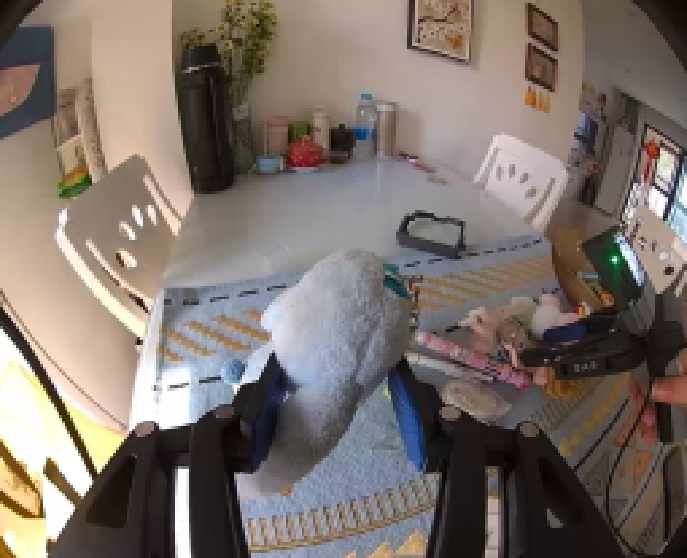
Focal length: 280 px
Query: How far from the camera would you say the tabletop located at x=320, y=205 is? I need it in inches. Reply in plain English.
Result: I'd say 21.8 inches.
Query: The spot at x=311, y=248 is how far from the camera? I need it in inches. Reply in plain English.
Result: I'd estimate 17.0 inches.
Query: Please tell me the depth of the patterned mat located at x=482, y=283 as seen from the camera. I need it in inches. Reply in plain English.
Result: Its depth is about 14.9 inches.
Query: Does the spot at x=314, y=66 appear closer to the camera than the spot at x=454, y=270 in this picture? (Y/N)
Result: N
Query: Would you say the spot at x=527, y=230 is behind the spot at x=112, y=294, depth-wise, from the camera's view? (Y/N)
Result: Y
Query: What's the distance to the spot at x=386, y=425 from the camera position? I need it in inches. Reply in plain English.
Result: It's roughly 8.7 inches from the lens.
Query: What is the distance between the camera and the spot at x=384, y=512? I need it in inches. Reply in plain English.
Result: About 6.2 inches.
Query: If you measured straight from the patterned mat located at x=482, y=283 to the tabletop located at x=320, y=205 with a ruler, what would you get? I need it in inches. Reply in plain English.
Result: About 13.7 inches, straight-line.
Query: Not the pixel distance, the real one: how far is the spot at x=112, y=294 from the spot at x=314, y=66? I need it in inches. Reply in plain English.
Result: Roughly 31.3 inches.
